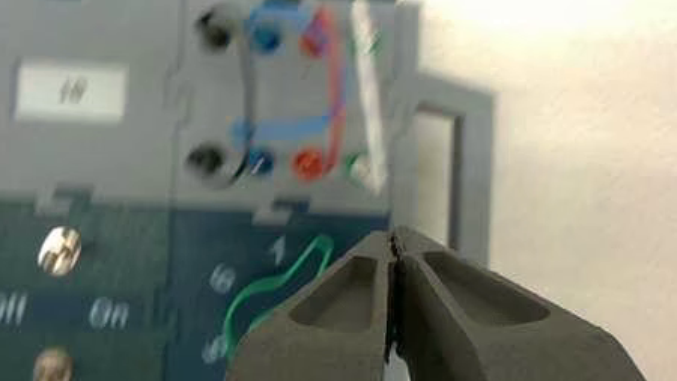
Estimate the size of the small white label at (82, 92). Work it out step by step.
Physical size ≈ 4.9 cm
Opposite edges: (18, 89), (124, 94)
Size in pixels = √((124 − 18)² + (94 − 89)²) = 106 px
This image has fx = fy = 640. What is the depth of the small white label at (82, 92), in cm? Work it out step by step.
Distance from the camera = focal length × physical size / size in pixels = 640 × 4.9 / 106 = 29.6 cm
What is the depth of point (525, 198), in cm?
38.7
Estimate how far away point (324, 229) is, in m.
0.297
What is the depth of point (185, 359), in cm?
29.3
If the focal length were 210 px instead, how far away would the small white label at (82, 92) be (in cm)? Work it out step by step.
Distance from the camera = focal length × physical size / size in pixels = 210 × 4.9 / 106 = 9.7 cm
